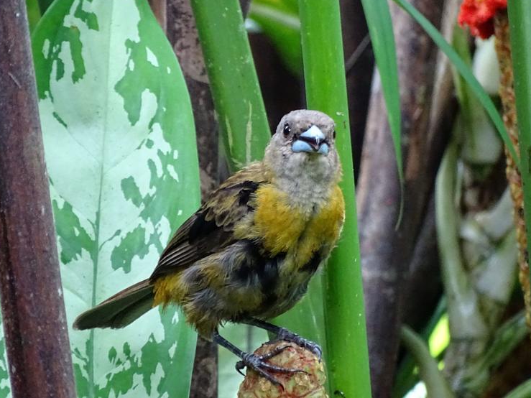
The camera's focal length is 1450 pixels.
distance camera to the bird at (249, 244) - 24.4 inches
